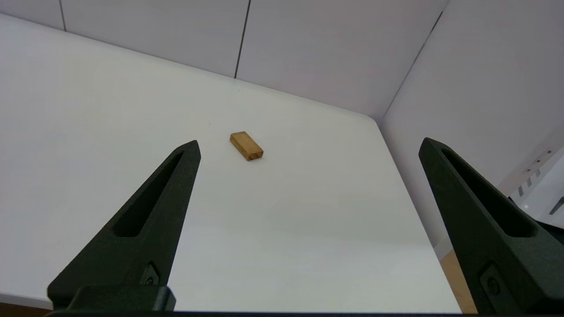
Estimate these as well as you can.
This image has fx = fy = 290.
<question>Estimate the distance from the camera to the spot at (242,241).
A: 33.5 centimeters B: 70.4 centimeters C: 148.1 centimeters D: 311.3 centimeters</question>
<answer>A: 33.5 centimeters</answer>
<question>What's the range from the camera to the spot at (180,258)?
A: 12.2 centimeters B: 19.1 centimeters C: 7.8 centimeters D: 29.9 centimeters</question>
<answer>D: 29.9 centimeters</answer>
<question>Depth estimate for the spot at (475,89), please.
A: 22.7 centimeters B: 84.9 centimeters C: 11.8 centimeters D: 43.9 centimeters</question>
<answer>D: 43.9 centimeters</answer>
